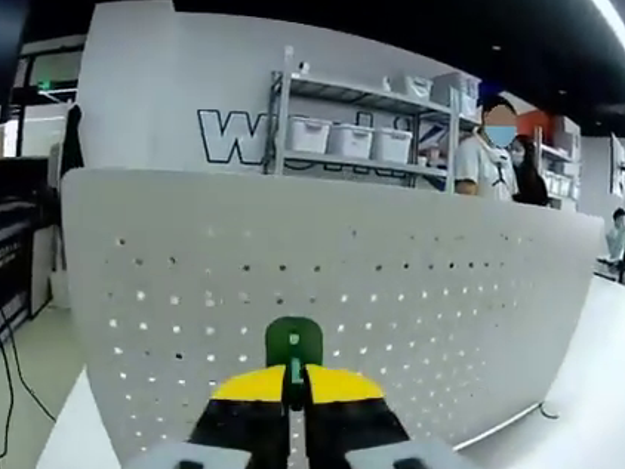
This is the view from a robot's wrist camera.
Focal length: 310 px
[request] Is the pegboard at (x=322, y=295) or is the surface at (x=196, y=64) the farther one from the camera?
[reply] surface at (x=196, y=64)
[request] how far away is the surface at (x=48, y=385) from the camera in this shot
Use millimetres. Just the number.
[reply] 1113
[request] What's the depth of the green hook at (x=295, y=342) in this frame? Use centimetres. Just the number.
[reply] 12.3
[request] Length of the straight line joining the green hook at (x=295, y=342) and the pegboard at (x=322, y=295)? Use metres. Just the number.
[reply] 0.115
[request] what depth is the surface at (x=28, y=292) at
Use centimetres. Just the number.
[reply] 152.1
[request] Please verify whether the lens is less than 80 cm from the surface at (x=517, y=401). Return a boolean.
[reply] True
